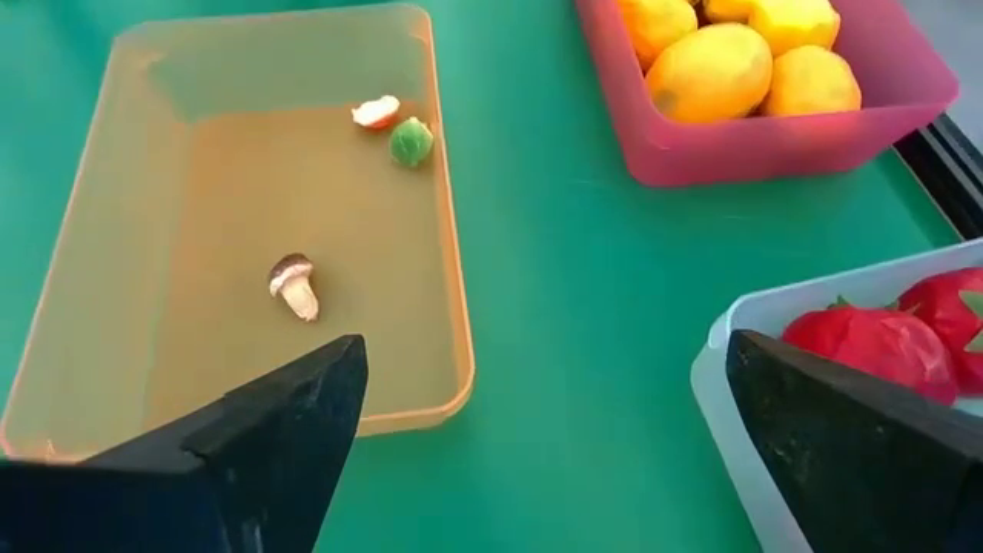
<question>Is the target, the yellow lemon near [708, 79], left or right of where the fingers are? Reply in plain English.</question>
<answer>From what I can see, right.</answer>
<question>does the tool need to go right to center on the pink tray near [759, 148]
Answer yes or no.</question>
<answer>Yes</answer>
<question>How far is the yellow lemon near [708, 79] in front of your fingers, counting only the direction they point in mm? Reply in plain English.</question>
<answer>Estimated 221 mm.</answer>
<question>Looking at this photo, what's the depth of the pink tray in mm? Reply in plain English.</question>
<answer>The camera is 297 mm from the pink tray.</answer>
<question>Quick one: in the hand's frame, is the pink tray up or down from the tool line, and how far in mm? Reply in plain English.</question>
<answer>23 mm up in the wrist view.</answer>
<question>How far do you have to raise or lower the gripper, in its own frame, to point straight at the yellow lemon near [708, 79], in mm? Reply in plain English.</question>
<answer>The gripper should go 62 mm up.</answer>
